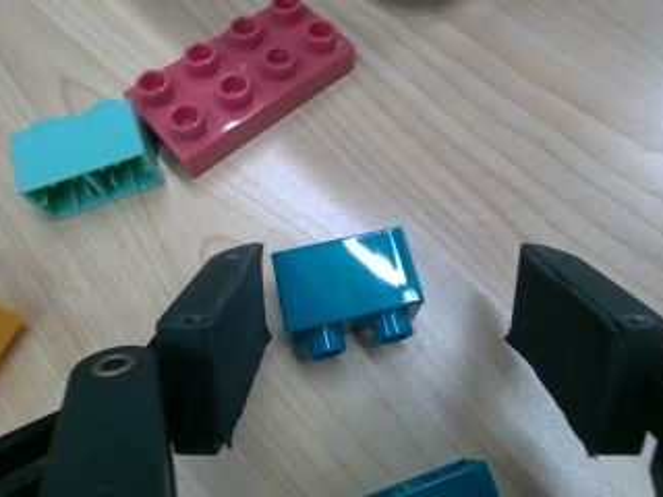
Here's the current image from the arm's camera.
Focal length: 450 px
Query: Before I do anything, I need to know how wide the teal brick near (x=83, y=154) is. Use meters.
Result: roughly 0.033 m
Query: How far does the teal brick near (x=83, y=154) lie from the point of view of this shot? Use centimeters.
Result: Approximately 11.3 cm.
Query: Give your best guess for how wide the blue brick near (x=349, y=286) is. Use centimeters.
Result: My estimate is 2.7 cm.
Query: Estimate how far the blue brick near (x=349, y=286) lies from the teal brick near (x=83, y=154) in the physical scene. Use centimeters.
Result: Close to 7.6 cm.
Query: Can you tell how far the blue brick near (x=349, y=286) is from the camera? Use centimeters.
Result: It's about 10.0 cm away.
